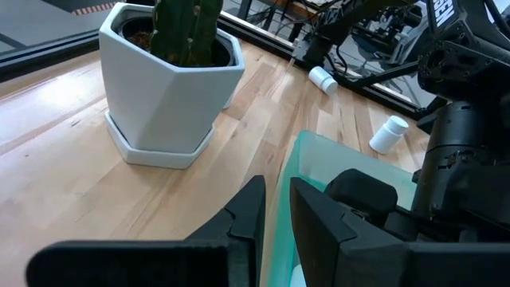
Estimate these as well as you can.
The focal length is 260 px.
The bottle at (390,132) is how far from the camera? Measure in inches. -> ~18.7 in
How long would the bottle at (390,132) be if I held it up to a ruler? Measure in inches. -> ~3.0 in
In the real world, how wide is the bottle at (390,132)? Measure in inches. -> ~1.6 in
